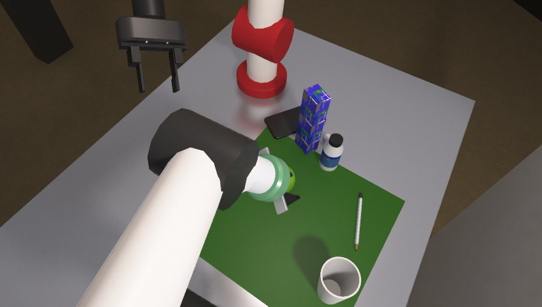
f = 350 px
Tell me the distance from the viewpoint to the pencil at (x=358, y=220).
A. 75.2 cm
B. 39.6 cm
A
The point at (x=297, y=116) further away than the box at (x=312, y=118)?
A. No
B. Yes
B
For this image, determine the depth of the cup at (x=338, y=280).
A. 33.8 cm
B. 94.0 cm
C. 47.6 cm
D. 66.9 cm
D
